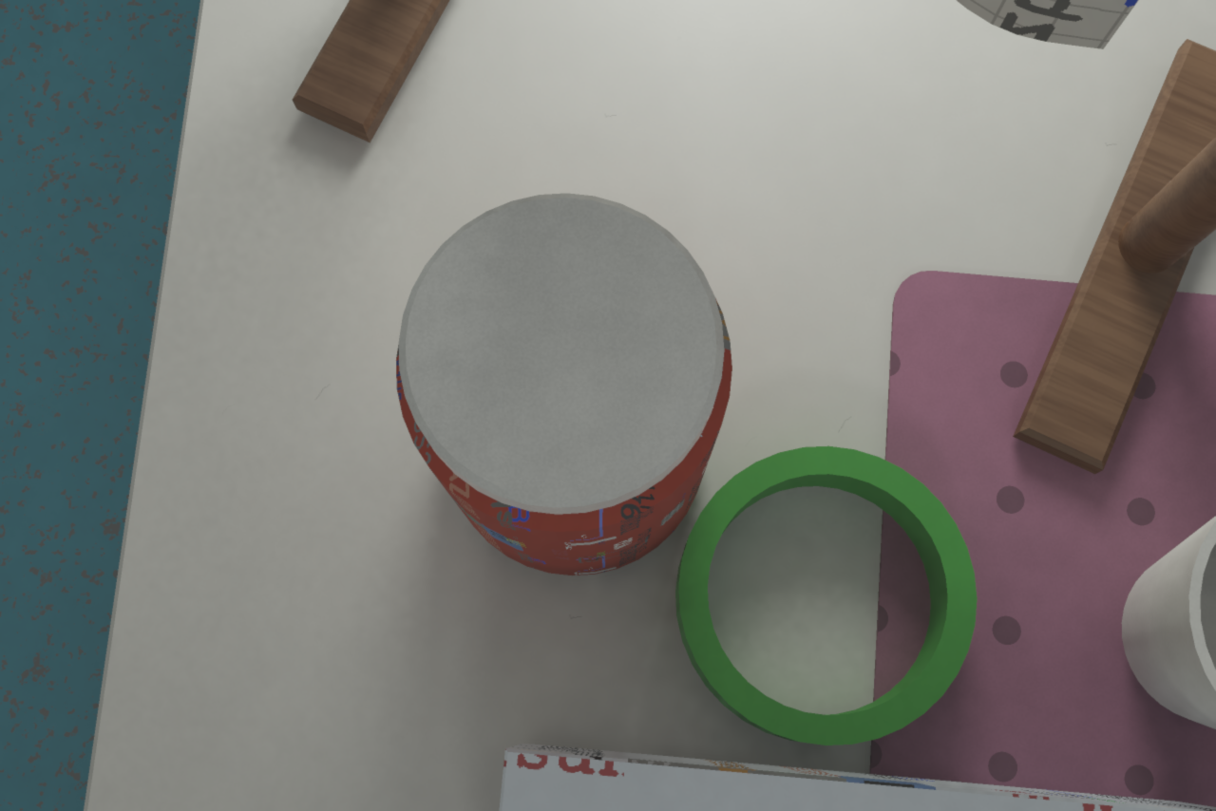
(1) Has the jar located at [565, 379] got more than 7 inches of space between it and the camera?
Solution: yes
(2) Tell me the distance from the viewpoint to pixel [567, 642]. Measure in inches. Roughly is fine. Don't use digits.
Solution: eighteen inches
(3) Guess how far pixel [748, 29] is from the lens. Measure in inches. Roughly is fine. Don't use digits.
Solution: twenty inches
